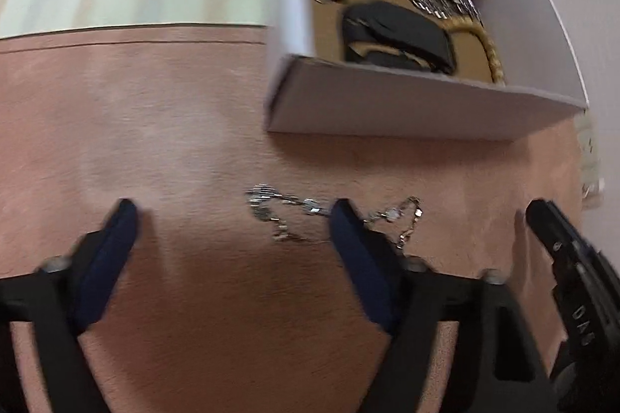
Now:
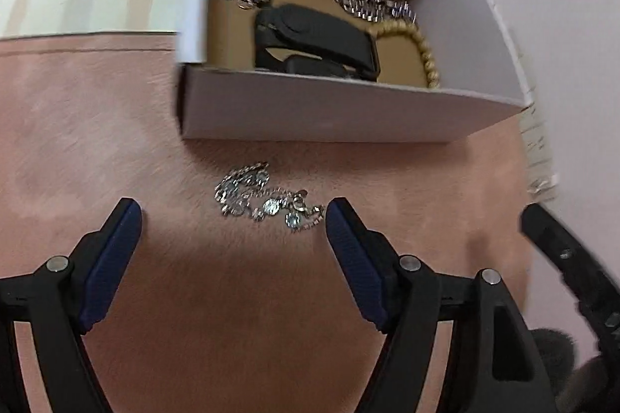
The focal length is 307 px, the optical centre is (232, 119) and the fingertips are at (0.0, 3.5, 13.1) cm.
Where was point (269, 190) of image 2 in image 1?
[348, 185]
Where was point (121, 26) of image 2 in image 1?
[199, 18]
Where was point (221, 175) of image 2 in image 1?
[304, 169]
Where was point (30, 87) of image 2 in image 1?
[104, 79]
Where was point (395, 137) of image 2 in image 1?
[466, 134]
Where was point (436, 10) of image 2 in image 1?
[499, 7]
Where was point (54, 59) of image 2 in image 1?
[129, 50]
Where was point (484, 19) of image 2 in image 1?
[545, 17]
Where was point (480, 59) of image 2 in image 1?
[542, 57]
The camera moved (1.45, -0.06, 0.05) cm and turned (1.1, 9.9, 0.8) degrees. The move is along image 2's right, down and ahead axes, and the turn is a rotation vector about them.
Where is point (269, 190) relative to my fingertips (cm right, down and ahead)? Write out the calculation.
In image 1: (348, 185)
Lens distortion: too large to triangulate
Estimated depth ≈ 14.2 cm
Right of the camera = (x - centre x) * depth / focal length = (269 - 232) * 14.2 / 307 = 1.7 cm
Down from the camera = (y - centre y) * depth / focal length = (190 - 119) * 14.2 / 307 = 3.3 cm
Offset = (right, down, depth) - fingertips = (1.7, 3.3, 14.2) - (0.0, 3.5, 13.1) = (1.7, -0.2, 1.1) cm
Is that point where the fingertips would close? maybe
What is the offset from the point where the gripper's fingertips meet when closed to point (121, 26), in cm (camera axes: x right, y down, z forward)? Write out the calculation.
In image 1: (199, 18)
Lens distortion: too large to triangulate
Estimated depth ≈ 15.7 cm
Right of the camera ≈ -6.2 cm
Down from the camera ≈ -5.2 cm
Offset = (right, down, depth) - fingertips = (-6.2, -5.2, 15.7) - (0.0, 3.5, 13.1) = (-6.2, -8.7, 2.6) cm
Is that point where the fingertips would close? no
